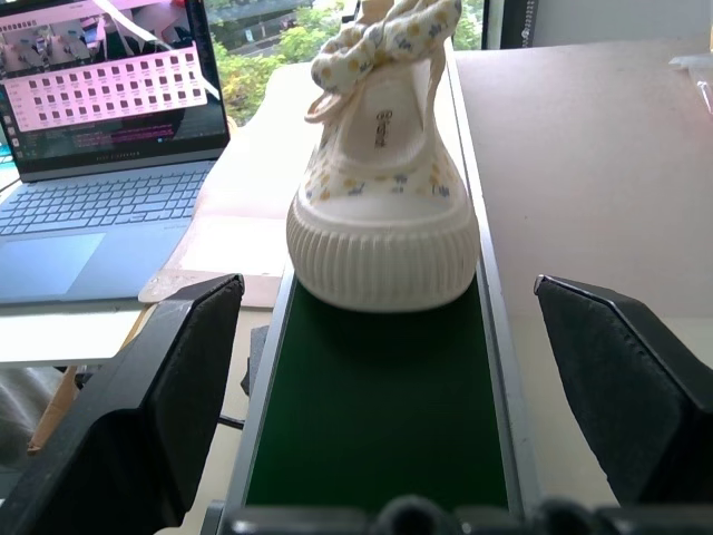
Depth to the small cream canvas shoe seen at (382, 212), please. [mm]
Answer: 135 mm
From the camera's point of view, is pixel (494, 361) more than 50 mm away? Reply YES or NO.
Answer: YES
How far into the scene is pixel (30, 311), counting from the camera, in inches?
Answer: 15.3 in
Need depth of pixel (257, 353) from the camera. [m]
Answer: 0.188 m
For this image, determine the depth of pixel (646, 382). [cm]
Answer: 6.7 cm
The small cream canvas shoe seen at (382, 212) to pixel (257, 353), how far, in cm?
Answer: 9.0 cm
